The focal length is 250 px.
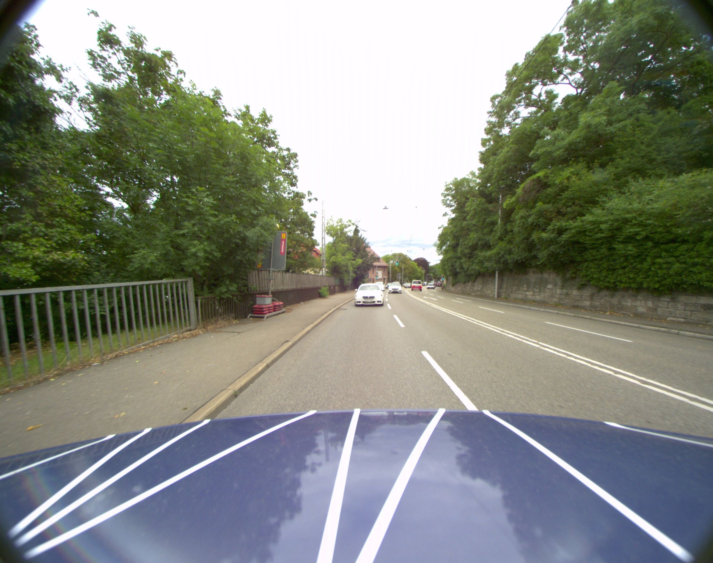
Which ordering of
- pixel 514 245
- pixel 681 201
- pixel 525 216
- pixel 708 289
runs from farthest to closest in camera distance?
pixel 514 245 → pixel 525 216 → pixel 681 201 → pixel 708 289

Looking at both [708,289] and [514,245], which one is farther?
[514,245]

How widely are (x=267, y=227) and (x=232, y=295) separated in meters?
2.37

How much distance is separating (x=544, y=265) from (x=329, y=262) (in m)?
21.3

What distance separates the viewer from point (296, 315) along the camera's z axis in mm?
11333

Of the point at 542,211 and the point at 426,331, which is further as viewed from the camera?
the point at 542,211

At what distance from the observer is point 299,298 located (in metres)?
16.0

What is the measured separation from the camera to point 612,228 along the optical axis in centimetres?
1076

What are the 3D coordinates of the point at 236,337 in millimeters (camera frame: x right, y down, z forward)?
(-3331, 1463, 6866)

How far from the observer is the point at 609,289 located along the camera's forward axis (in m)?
11.7

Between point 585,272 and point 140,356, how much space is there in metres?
18.0

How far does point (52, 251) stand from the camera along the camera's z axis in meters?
5.10

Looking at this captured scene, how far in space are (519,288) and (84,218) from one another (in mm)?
23399

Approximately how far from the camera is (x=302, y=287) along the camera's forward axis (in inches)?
657

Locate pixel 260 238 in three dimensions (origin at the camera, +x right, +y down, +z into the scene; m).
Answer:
(-2.79, -1.30, 7.14)

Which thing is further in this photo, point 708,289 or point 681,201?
point 681,201

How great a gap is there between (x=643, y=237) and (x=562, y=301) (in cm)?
598

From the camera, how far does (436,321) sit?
33.6ft

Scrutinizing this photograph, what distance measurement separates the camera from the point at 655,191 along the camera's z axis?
34.8ft

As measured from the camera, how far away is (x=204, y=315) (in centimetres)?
703

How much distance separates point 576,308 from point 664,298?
4117 millimetres

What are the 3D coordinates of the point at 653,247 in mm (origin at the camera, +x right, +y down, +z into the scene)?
(11581, -1435, 9796)

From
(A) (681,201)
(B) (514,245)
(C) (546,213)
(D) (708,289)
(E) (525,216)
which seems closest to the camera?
(D) (708,289)
